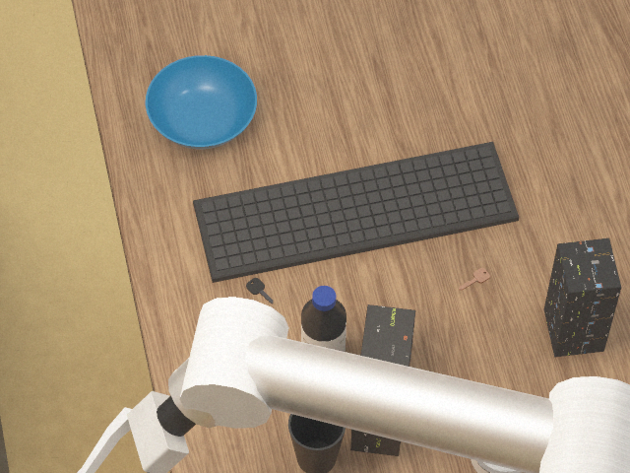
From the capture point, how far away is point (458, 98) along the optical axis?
2.883 metres

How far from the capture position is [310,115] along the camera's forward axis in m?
2.865

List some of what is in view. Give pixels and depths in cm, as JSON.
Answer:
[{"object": "key", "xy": [477, 277], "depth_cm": 272.3}, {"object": "keyboard", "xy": [353, 211], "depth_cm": 276.1}]

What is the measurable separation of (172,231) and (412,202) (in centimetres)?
33.5

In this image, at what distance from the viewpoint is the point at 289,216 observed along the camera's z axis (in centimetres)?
275.6

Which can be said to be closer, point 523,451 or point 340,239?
point 523,451

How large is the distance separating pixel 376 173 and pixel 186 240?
28.2 cm

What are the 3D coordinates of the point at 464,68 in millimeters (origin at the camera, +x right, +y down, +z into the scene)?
(217, -245, 2911)

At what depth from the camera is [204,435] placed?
2600mm

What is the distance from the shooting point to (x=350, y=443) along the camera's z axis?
2.571 meters

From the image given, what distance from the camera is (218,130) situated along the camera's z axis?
9.338 ft

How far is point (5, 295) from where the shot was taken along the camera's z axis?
11.766 ft

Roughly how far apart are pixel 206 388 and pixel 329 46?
0.902 metres

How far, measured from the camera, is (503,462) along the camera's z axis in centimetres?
201.5

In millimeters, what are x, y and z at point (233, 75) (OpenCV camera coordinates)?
(-116, -231, 2861)

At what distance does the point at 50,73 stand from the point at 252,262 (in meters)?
1.253

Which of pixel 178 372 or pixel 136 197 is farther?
pixel 136 197

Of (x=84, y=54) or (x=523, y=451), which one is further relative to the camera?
(x=84, y=54)
